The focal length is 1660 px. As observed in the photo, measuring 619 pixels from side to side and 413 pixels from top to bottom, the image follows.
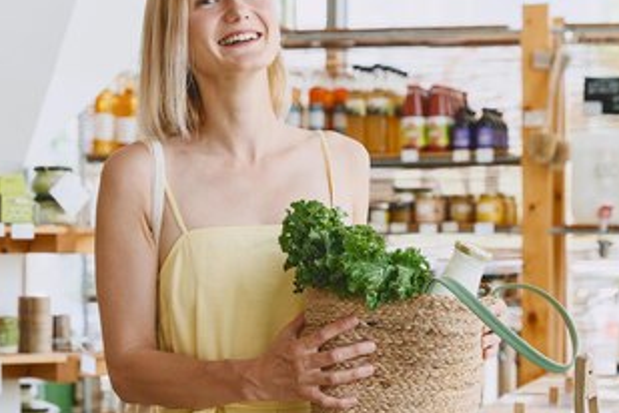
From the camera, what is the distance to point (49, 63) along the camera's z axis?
459cm

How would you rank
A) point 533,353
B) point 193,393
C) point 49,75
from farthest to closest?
point 49,75 → point 193,393 → point 533,353

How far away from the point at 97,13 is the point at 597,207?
1.85m

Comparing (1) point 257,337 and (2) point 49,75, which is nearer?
(1) point 257,337

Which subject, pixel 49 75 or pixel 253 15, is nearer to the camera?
pixel 253 15

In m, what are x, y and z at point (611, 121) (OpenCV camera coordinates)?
(1.08, -0.30, 5.87)

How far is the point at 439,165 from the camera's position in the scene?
5971mm

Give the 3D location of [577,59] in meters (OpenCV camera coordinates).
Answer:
(0.97, -0.53, 5.98)

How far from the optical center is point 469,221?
233 inches

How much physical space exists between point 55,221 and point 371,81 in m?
1.59

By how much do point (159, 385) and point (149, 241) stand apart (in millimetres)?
194

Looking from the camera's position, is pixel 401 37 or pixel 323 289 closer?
pixel 323 289

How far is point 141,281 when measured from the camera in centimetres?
218

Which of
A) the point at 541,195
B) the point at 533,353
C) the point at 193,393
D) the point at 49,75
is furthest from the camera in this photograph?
the point at 541,195

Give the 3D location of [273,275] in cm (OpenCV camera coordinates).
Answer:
(-5, 9, 214)

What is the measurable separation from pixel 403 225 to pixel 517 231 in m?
0.41

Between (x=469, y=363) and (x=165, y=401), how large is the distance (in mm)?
409

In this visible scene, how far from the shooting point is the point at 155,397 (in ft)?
7.04

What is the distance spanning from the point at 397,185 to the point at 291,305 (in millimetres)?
3831

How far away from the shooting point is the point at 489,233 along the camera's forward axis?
5.88m

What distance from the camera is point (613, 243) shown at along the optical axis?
5.66 meters

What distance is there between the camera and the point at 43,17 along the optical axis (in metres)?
4.48

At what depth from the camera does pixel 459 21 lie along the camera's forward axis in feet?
22.7
